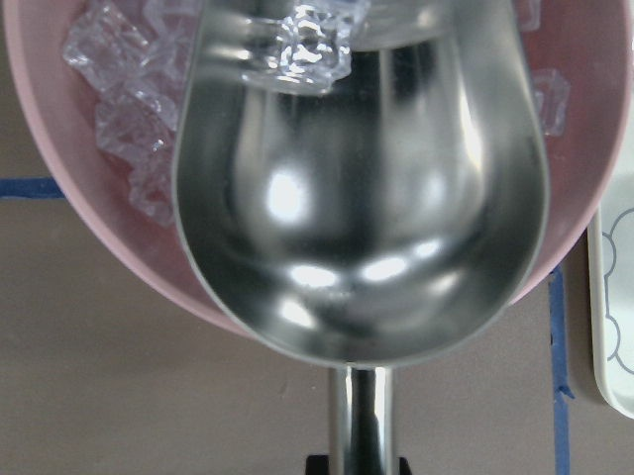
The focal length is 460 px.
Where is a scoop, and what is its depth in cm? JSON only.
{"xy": [362, 222], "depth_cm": 14.1}
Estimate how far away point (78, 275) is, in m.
0.213
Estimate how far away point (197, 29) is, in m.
0.137
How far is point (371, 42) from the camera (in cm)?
15.1
